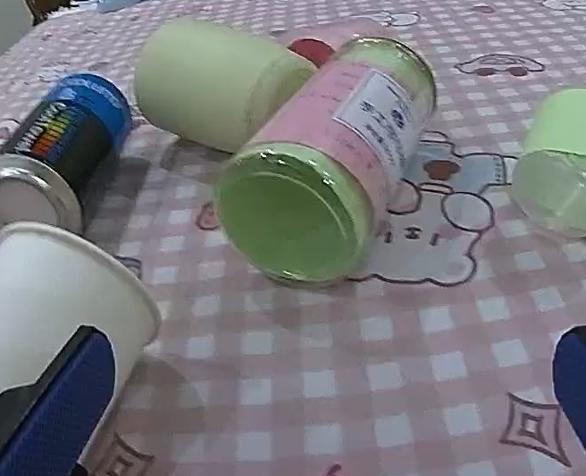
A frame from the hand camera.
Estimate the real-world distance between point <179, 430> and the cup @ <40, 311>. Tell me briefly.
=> ~6.8 cm
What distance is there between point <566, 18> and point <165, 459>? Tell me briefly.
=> About 51.4 cm.
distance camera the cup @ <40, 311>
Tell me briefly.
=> 16.5 cm from the camera.
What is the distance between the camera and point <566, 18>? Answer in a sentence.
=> The depth is 46.5 cm.
